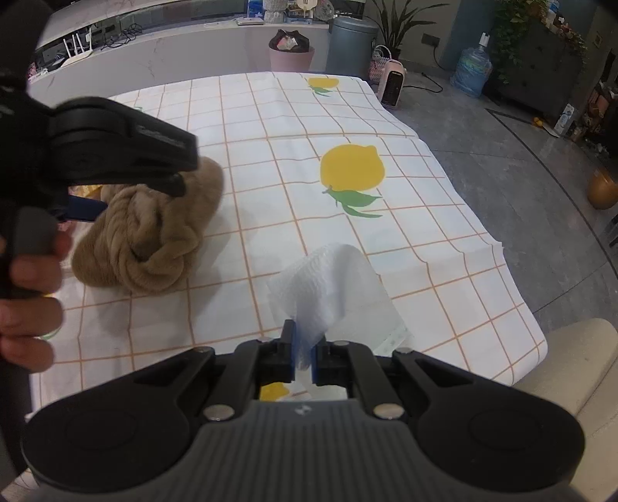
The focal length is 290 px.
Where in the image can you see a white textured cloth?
[328,286]

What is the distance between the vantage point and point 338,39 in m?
1.126

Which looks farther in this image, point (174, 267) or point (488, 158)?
point (488, 158)

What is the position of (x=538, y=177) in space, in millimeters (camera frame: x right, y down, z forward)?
(1315, -470, 1193)

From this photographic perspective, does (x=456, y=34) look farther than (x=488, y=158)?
Yes

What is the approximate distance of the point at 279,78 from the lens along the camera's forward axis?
16.20 inches

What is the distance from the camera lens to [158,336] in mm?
179

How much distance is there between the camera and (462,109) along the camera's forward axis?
1.471 m

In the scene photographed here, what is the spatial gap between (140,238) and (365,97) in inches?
16.32

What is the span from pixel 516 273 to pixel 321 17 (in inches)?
63.73

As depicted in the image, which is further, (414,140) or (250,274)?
(414,140)

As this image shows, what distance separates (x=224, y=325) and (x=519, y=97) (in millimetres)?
2822

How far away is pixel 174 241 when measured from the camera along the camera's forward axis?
0.584 ft

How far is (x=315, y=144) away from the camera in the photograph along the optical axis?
31.5 centimetres

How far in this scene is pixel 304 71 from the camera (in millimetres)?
1112

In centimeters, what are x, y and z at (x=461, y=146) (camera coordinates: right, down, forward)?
(75.3, -54.9, 117.3)

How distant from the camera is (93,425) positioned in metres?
0.046

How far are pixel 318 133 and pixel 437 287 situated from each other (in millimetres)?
224
